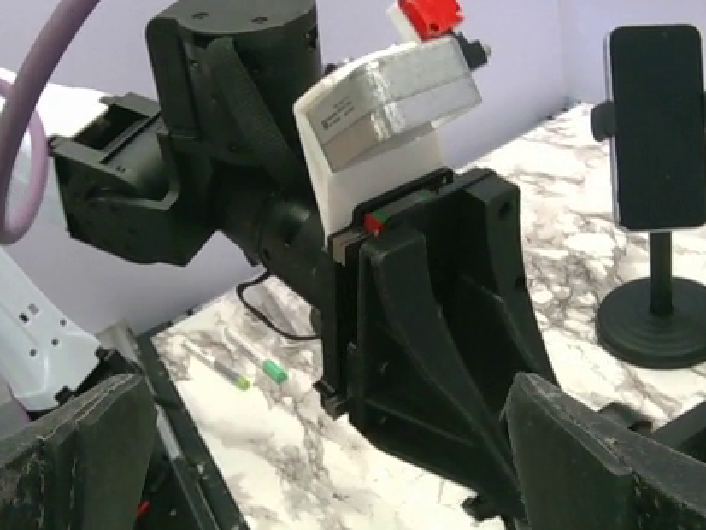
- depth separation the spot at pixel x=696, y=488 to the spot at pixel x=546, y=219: 71 cm
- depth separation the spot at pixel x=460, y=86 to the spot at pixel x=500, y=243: 4 cm
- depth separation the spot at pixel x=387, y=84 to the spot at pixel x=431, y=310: 4 cm
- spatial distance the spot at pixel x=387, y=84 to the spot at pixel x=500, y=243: 9 cm
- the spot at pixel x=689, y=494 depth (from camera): 8 cm
